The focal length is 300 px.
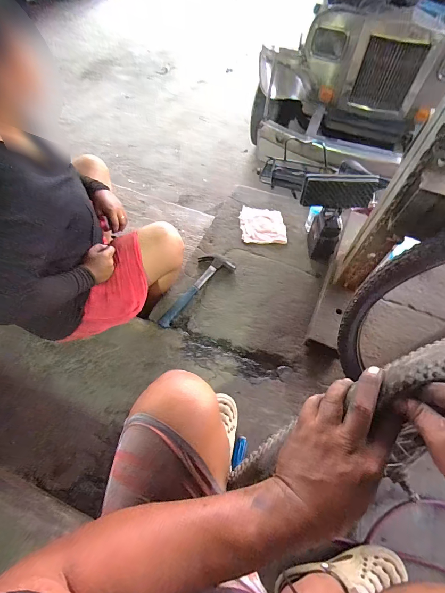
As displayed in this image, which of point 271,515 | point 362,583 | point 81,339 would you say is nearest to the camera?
point 271,515

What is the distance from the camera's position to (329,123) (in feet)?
7.17

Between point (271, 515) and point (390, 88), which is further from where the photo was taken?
point (390, 88)

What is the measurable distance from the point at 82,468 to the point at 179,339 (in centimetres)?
43.4

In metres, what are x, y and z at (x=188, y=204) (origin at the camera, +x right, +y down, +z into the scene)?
(-0.280, -0.748, 2.457)

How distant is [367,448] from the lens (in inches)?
12.14

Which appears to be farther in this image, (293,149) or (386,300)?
(293,149)

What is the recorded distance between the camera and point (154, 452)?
35.9cm

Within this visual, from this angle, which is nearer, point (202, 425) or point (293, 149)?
point (202, 425)

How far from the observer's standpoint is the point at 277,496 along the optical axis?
31.0 centimetres

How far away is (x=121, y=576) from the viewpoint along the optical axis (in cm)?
26.2

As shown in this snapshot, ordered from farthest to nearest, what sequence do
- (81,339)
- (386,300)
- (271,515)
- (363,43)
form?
(363,43) > (386,300) > (81,339) > (271,515)

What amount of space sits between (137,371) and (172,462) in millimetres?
591

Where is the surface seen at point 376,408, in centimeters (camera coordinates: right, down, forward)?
(16.5, 11.9, 32.3)

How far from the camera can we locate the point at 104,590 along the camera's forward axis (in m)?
0.25

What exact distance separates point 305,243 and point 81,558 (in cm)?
109.6

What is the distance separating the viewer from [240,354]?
0.96 meters

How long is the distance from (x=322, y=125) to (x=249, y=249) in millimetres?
1627

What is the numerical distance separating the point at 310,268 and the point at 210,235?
0.40 m

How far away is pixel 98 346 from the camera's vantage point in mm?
960

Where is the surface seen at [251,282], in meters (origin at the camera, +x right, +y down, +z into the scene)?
(0.105, -0.051, 1.095)

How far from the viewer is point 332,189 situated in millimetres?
943

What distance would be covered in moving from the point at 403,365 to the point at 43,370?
985mm
